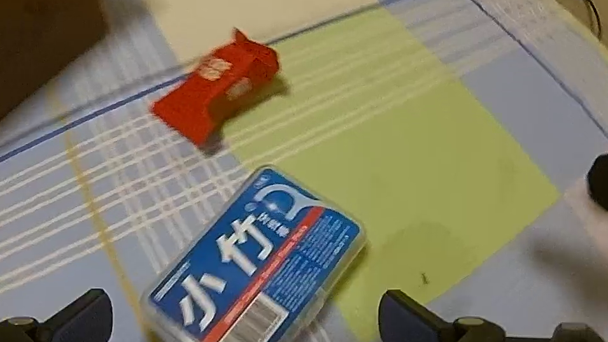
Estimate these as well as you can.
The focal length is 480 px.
Which is closer: the red snack wrapper at (220, 85), the small blue-white packet at (252, 281)? Use a full sentence. Answer: Out of the red snack wrapper at (220, 85) and the small blue-white packet at (252, 281), closest to the camera is the small blue-white packet.
Length of the red snack wrapper at (220, 85)? Use a full sentence. Answer: The longest visible dimension of the red snack wrapper at (220, 85) is 6.4 cm.
Can you estimate how far the small blue-white packet at (252, 281) is from the red snack wrapper at (220, 85)? Use a full sentence. Answer: The actual distance between the red snack wrapper at (220, 85) and the small blue-white packet at (252, 281) is close to 10.4 cm.
